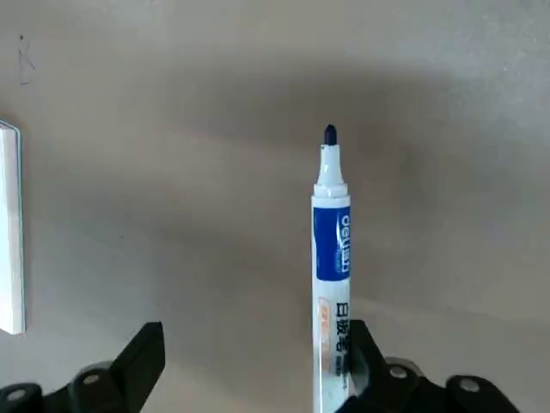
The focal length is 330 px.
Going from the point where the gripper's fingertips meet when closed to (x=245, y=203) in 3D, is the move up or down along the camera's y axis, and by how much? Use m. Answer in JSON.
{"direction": "up", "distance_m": 0.057}

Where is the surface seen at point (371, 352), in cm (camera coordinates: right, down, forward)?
(3.2, 4.8, 11.0)

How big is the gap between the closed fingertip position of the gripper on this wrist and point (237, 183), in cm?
7.8

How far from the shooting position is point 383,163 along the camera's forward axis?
0.519 ft

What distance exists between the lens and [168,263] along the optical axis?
9.06 inches

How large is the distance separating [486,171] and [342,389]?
0.361 ft

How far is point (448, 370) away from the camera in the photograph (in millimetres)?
181

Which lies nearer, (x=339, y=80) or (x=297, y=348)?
(x=339, y=80)

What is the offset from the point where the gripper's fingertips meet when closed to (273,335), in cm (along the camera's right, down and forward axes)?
(0.7, 2.9, 6.2)

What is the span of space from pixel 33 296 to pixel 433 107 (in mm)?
355

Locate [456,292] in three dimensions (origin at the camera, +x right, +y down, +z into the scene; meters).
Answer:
(0.091, 0.043, 0.166)

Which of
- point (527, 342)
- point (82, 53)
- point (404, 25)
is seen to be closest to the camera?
point (404, 25)

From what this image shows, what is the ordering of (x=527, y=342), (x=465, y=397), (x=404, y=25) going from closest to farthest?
(x=465, y=397) → (x=404, y=25) → (x=527, y=342)

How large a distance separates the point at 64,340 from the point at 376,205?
31.2 cm

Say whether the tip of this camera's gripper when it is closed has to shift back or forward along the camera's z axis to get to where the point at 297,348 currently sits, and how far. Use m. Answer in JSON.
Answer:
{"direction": "forward", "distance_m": 0.058}

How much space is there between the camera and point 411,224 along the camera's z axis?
6.40 inches

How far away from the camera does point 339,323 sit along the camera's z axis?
12.2 centimetres

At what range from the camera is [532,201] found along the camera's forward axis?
142mm

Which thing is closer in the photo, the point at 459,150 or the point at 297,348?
the point at 459,150

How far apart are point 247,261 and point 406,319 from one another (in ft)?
0.317

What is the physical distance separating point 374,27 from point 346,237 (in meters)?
0.093

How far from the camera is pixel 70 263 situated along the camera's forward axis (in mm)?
269

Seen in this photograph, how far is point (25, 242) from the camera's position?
0.280 m

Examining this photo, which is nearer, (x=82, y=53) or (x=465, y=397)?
(x=465, y=397)

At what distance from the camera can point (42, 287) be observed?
0.294 m

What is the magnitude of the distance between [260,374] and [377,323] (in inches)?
3.81

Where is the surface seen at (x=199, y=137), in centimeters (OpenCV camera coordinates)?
(-4.3, -4.0, 18.9)
